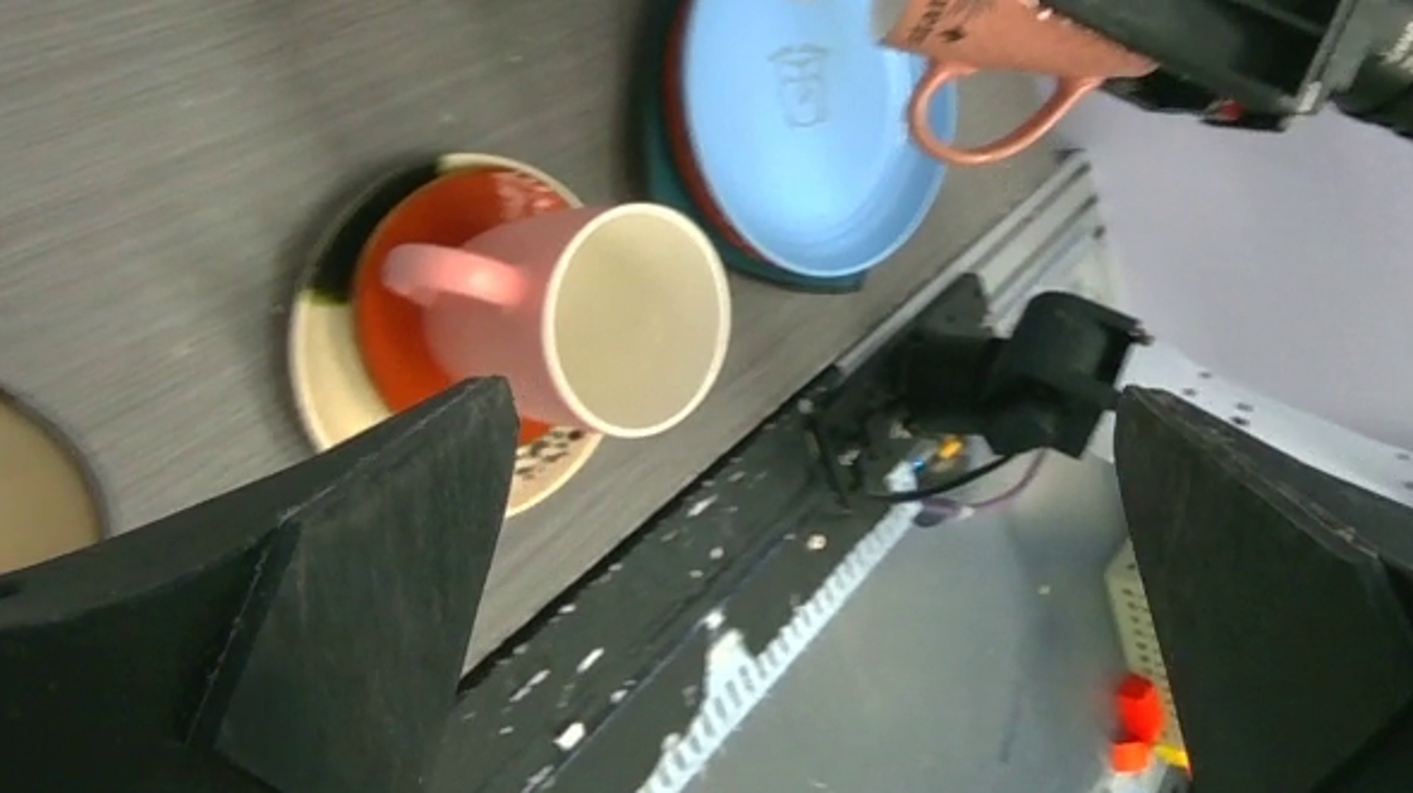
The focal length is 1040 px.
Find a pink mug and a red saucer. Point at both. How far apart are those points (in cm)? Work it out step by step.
Pink mug: at (614, 286), depth ≈ 39.1 cm
Red saucer: at (480, 197), depth ≈ 42.5 cm
Difference across the image ≈ 7.2 cm
Depth difference = 42.5 − 39.1 = 3.4 cm
Straight-line distance = √(difference across the image² + depth difference²) = √(7.2² + 3.4²) = 8.0 cm
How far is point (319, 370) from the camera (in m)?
0.37
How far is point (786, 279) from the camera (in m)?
0.56
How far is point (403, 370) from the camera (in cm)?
39.1
